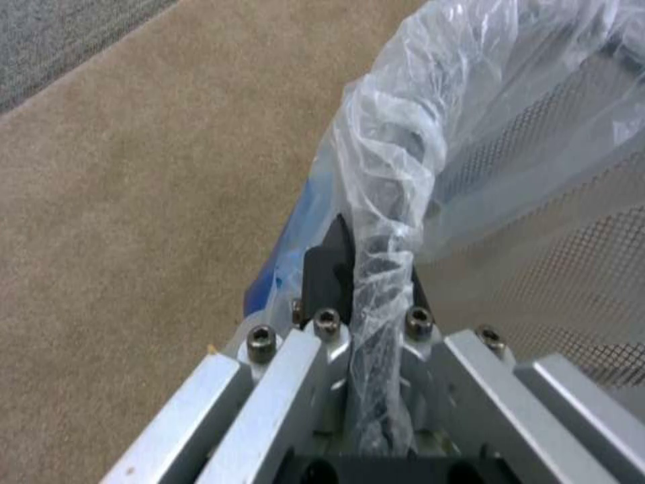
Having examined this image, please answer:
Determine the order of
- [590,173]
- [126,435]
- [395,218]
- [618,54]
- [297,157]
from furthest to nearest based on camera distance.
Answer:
1. [297,157]
2. [126,435]
3. [590,173]
4. [618,54]
5. [395,218]

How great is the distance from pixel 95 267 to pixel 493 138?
1.398 feet

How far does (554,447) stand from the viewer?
0.06m

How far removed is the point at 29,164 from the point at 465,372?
53.8cm

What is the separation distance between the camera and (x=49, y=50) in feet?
1.59

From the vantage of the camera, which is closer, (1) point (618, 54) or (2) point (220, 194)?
(1) point (618, 54)

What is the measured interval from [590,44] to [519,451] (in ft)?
0.52

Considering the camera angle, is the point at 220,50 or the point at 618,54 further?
the point at 220,50

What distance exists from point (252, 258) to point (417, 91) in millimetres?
344

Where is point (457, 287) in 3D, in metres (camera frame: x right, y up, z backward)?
(0.099, -0.023, -0.248)

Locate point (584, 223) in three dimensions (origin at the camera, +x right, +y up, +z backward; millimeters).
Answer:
(153, 10, -196)

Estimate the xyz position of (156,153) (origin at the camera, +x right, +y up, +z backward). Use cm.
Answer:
(-23.4, 9.7, -46.0)

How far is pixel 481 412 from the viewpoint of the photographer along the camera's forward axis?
0.07 m

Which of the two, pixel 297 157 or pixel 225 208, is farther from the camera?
pixel 297 157

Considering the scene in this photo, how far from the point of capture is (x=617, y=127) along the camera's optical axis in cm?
17.0

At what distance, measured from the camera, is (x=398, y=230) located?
114 mm

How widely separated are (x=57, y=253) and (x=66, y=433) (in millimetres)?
155

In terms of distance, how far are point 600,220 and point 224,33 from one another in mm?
563

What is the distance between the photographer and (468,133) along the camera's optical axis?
6.35 inches

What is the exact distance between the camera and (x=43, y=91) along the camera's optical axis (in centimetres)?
45.5

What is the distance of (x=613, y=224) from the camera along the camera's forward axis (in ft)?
0.61

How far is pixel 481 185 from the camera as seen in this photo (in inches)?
7.90

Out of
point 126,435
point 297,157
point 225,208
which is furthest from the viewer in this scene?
point 297,157
